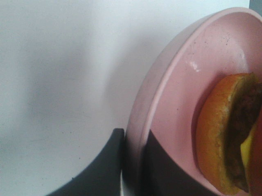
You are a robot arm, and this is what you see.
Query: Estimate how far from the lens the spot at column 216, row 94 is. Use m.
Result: 0.159 metres
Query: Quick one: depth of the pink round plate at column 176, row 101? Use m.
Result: 0.148 metres
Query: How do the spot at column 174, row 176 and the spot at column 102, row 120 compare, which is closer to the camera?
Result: the spot at column 174, row 176
